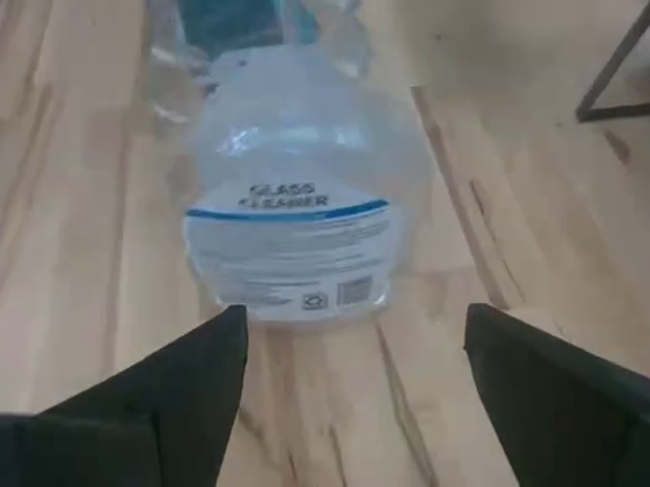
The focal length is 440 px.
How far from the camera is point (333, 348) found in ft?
0.81

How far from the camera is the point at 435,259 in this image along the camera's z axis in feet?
0.91

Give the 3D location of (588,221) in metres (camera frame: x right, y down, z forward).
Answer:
(0.174, -0.015, 0.292)

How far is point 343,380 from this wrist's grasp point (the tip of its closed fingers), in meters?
0.14

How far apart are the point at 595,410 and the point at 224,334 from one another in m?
0.06

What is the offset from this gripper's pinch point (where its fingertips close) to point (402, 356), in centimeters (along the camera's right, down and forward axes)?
(3.5, 4.4, 13.6)

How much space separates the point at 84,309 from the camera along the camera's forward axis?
0.26 metres

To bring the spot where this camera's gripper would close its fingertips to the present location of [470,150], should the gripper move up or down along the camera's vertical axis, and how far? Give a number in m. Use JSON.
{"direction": "up", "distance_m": 0.087}

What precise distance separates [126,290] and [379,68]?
0.864 ft

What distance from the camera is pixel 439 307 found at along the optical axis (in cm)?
26.0

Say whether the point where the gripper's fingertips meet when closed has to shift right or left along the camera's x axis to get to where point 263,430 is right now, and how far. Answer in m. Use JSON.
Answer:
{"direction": "left", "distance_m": 0.040}

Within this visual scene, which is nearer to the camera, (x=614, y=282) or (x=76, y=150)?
(x=614, y=282)

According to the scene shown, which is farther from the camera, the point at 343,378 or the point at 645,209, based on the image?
the point at 645,209

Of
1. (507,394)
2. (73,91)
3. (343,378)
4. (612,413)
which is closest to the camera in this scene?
(612,413)

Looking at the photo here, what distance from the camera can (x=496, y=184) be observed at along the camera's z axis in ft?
1.00

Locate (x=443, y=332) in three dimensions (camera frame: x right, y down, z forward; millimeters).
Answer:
(68, 51, 252)

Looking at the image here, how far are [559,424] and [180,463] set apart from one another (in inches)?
2.40

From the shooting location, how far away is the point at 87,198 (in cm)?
30.0

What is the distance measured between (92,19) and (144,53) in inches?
3.10

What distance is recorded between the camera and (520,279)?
270 mm

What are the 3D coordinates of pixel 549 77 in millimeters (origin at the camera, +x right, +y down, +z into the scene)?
(184, -136, 361)

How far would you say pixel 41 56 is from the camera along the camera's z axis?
1.245 feet

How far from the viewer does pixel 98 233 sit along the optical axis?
286 mm

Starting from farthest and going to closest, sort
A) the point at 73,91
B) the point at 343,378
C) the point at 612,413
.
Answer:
the point at 73,91
the point at 343,378
the point at 612,413

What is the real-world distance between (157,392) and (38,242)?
0.906ft

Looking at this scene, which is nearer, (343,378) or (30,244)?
(343,378)

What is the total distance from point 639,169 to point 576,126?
0.05m
